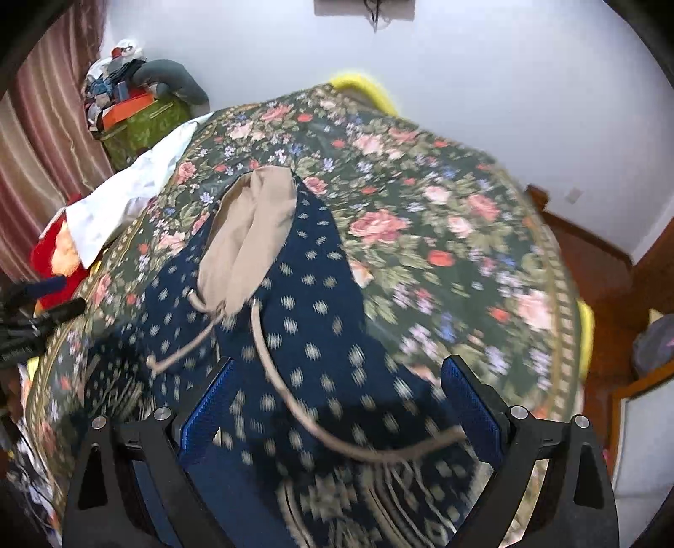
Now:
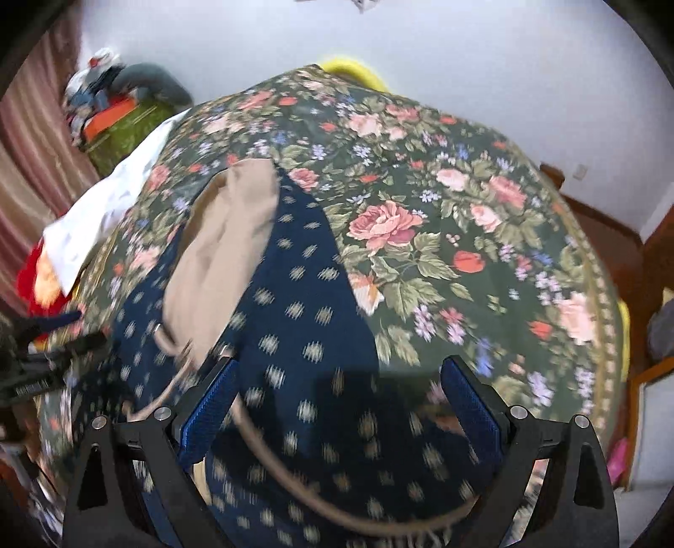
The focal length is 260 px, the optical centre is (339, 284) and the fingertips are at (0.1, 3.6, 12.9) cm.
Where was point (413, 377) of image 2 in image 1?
[391, 333]
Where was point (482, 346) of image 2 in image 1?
[445, 318]
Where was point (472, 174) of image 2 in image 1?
[454, 191]
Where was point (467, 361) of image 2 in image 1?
[434, 328]
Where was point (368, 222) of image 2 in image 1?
[365, 224]
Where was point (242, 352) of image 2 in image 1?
[267, 306]
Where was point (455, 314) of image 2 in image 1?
[425, 293]
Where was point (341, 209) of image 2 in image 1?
[344, 213]
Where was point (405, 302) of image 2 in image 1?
[388, 281]
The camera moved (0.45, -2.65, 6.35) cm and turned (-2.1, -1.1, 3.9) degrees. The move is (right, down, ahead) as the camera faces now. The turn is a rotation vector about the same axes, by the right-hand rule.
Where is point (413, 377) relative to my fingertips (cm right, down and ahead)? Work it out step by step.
In image 1: (391, 333)
Lens distortion: too large to triangulate
Depth by eye ≈ 14.1 cm
Right of the camera ≈ 4.3 cm
Down from the camera ≈ 5.5 cm
Offset = (right, down, depth) - fingertips = (4.3, 5.5, 14.1) - (0.1, 3.6, 12.9) = (4.2, 1.9, 1.2) cm
Would closing now pinch that exact spot? no
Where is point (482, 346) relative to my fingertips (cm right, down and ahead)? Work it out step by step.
In image 1: (445, 318)
Lens distortion: too large to triangulate
Depth by eye ≈ 15.6 cm
Right of the camera ≈ 9.8 cm
Down from the camera ≈ 4.2 cm
Offset = (right, down, depth) - fingertips = (9.8, 4.2, 15.6) - (0.1, 3.6, 12.9) = (9.7, 0.6, 2.7) cm
Would closing now pinch that exact spot? no
